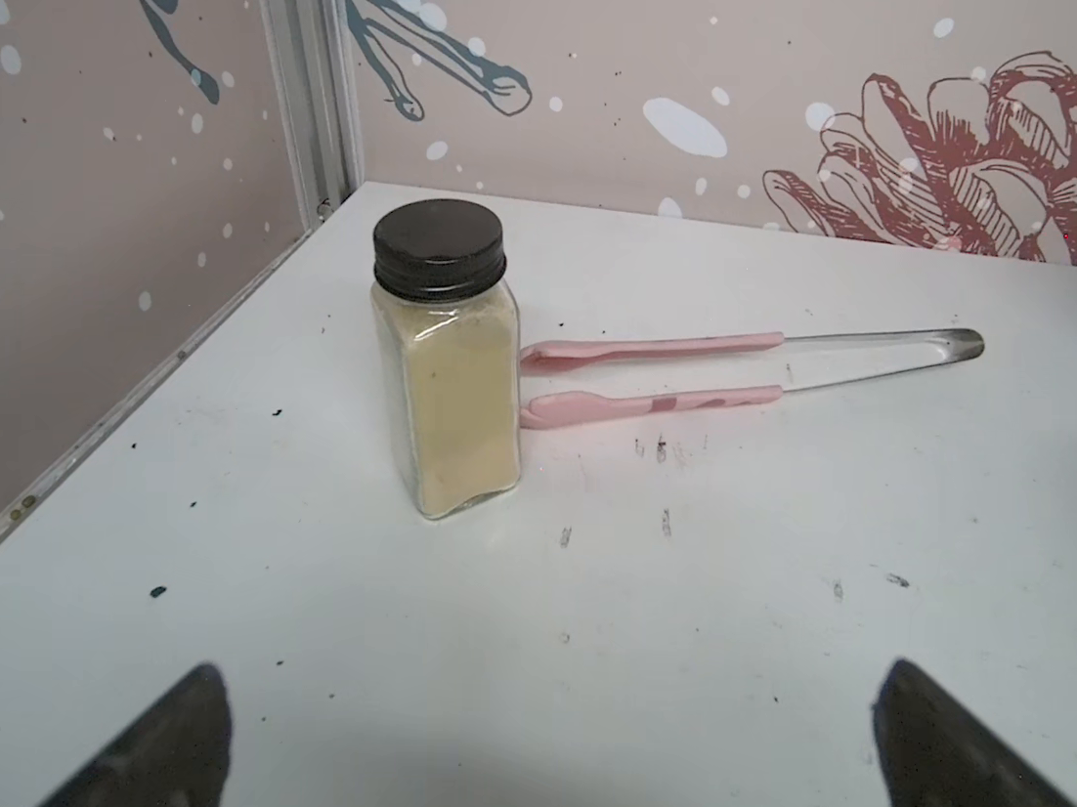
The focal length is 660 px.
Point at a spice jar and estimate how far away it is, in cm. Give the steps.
Location: (446, 370)
Endpoints: (428, 200), (476, 504)
Size in the image = sqrt((476 - 428)^2 + (504 - 200)^2) = 308 px
Physical size ≈ 10.8 cm
Distance = focal length * physical size / size in the image = 660 * 10.8 / 308 = 23.1 cm
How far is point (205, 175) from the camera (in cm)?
41.0
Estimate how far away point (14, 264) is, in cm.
29.8
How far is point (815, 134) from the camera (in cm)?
45.4
